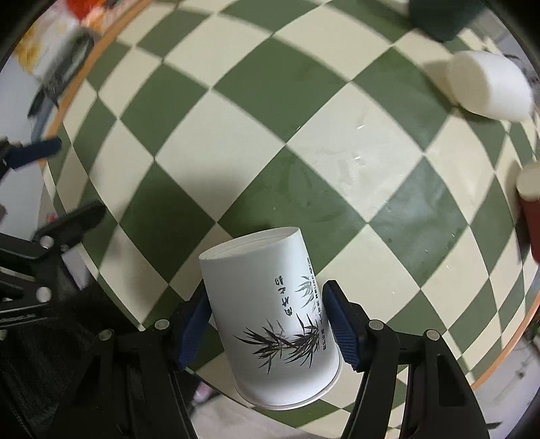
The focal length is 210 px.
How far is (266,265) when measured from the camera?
0.081m

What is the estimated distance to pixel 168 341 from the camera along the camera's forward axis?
0.064 metres

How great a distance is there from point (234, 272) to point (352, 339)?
5.5 cm

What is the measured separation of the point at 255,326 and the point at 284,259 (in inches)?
1.20

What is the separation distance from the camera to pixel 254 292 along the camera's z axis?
0.081 metres

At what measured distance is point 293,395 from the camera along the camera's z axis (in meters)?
0.073

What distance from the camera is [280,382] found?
0.243ft

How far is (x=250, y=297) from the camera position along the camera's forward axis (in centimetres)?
8.1

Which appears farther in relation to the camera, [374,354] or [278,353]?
[278,353]

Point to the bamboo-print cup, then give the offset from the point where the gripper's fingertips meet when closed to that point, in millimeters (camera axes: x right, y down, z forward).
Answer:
(270, 317), offset (0, 1, -50)

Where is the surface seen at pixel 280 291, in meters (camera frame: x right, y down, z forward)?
(0.006, 0.026, 0.081)

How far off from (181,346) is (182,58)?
215 millimetres

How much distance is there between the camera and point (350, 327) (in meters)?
0.070

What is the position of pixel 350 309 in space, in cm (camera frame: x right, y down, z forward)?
(3.7, 3.6, 8.1)

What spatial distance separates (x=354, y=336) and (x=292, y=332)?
2.6cm

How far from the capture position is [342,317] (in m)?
0.079
